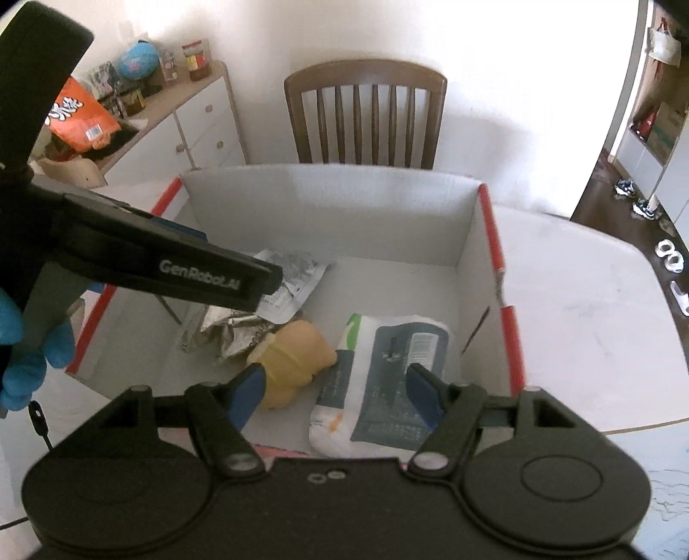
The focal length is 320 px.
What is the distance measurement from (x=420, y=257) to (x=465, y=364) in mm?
118

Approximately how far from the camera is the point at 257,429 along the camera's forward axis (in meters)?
0.231

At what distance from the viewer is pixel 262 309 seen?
0.246 meters

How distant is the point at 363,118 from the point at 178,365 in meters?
0.877

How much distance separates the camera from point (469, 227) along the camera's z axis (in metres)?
0.267

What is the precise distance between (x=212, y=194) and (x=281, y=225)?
0.246 ft

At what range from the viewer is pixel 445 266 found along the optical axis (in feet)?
1.026

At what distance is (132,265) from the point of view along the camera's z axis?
82 millimetres

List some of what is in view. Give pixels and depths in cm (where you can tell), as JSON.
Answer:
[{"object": "orange snack bag", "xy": [82, 116]}, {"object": "blue glove", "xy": [26, 358]}, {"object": "barcode", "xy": [422, 348], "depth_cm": 20.8}, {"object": "tissue pack", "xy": [388, 379], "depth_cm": 21.3}, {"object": "white cabinet", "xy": [194, 125], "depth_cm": 74.8}, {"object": "yellow plush toy", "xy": [289, 358], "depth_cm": 21.9}]

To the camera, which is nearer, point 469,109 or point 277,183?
point 277,183

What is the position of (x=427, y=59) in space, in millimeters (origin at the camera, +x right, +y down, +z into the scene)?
(254, -662, 707)

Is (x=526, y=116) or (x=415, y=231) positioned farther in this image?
(x=526, y=116)

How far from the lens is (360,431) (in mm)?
197

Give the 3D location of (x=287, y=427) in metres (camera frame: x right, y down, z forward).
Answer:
(-0.040, 0.105, 0.232)

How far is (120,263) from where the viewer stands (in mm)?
78

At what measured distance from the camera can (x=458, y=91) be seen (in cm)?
76.6

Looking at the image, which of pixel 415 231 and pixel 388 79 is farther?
pixel 388 79

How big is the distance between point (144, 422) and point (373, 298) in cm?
25.1
